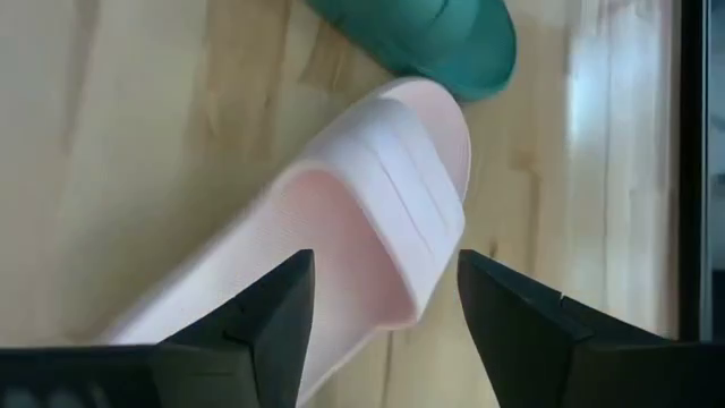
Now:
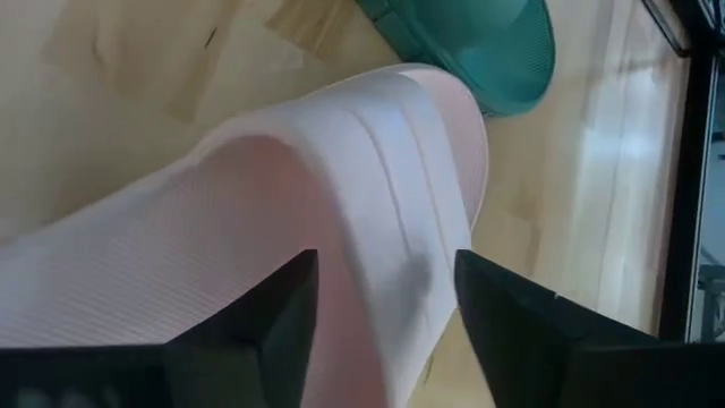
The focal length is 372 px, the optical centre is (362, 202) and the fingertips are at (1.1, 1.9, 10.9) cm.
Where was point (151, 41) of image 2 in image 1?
[236, 113]
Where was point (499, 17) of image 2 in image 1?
[455, 34]
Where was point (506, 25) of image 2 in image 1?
[464, 38]
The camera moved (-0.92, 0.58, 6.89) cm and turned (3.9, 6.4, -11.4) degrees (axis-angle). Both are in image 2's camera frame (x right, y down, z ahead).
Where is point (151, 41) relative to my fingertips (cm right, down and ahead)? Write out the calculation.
Match in image 1: (236, 113)
Lens distortion: small
With the camera's turn undone = (236, 113) rotated by (-3.9, -6.4, 11.4) degrees = (209, 108)
Parallax in y = 108 - 41 = 67 px
Pixels from centre = 108 - 202 = -94 px
Depth = (focal length * move down - pixels from centre * move ahead) / parallax = (372 * 0.58 - (-94) * 6.89) / 67 = (215.76 - (-647.66)) / 67 = 863.42 / 67 = 12.9 cm
Right of the camera = (x - centre x) * depth / focal length = (151 - 362) * 12.9 / 372 = -7.3 cm
Down from the camera = (y - centre y) * depth / focal length = (41 - 202) * 12.9 / 372 = -5.6 cm
From the fingertips = (right, down, depth) - fingertips = (-7.3, -5.6, 12.9) - (1.1, 1.9, 10.9) = (-8.4, -7.5, 2.0) cm
Would the fingertips close on that exact spot? no
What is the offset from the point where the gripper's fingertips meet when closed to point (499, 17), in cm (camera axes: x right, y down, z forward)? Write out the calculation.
Match in image 1: (455, 34)
Lens distortion: small
With the camera's turn undone = (455, 34) rotated by (-3.9, -6.4, 11.4) degrees = (437, 84)
Parallax in y = 84 - 17 = 67 px
Pixels from centre = 84 - 202 = -118 px
Depth = (focal length * move down - pixels from centre * move ahead) / parallax = (372 * 0.58 - (-118) * 6.89) / 67 = (215.76 - (-813.02)) / 67 = 1028.78 / 67 = 15.4 cm
Right of the camera = (x - centre x) * depth / focal length = (499 - 362) * 15.4 / 372 = 5.7 cm
Down from the camera = (y - centre y) * depth / focal length = (17 - 202) * 15.4 / 372 = -7.7 cm
From the fingertips = (right, down, depth) - fingertips = (5.7, -7.7, 15.4) - (1.1, 1.9, 10.9) = (4.6, -9.6, 4.5) cm
Would the fingertips close on that exact spot? no
